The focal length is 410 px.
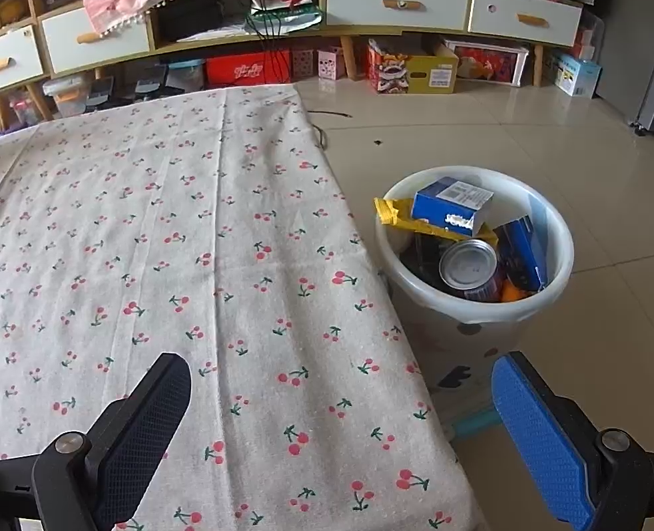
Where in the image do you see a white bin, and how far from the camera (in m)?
(560, 243), 0.342 m

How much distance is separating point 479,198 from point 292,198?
172 mm

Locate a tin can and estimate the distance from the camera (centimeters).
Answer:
(467, 263), 34.0 centimeters

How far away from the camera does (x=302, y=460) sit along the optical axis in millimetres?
206

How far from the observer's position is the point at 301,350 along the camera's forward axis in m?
0.258

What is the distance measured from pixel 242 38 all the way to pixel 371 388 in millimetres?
1183

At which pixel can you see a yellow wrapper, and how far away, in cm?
(393, 213), 35.2 cm

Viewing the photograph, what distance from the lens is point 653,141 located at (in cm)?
114.9

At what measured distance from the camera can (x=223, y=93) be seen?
50.9 centimetres

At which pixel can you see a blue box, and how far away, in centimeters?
(451, 203), 33.2 centimeters

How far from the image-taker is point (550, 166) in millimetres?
980

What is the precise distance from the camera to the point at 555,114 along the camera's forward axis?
121.3 cm

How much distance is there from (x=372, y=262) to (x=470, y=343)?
0.122 m

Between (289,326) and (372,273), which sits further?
(372,273)

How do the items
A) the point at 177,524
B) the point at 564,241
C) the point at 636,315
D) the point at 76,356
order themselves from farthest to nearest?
the point at 636,315 → the point at 564,241 → the point at 76,356 → the point at 177,524

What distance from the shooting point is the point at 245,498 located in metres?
0.188

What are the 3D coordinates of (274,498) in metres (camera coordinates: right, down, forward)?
(-0.029, 0.122, 0.190)

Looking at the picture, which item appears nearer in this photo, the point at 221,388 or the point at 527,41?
the point at 221,388

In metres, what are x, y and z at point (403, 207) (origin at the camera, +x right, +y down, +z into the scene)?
(0.070, -0.053, 0.368)

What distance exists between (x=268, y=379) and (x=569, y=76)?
1.704 m

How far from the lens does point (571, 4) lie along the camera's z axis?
3.506ft
